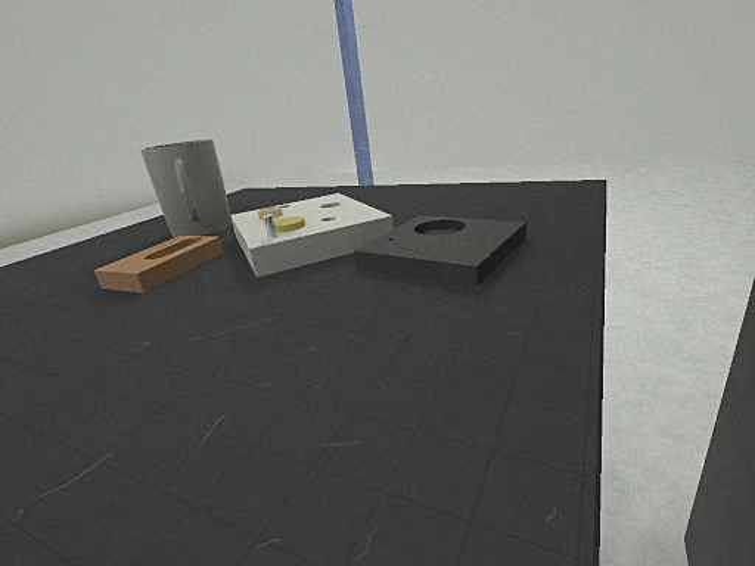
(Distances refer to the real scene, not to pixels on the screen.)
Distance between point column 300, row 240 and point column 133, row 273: 0.159 meters
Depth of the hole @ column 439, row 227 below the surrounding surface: 0.010 meters
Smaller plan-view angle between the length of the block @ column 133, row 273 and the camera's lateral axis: 67°
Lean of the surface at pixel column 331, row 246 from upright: 0°
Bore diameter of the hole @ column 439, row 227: 0.053 meters
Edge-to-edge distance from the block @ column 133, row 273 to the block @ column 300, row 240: 0.021 meters
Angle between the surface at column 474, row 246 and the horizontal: 0°
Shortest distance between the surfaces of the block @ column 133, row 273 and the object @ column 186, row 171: 0.039 meters
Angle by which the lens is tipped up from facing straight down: 66°
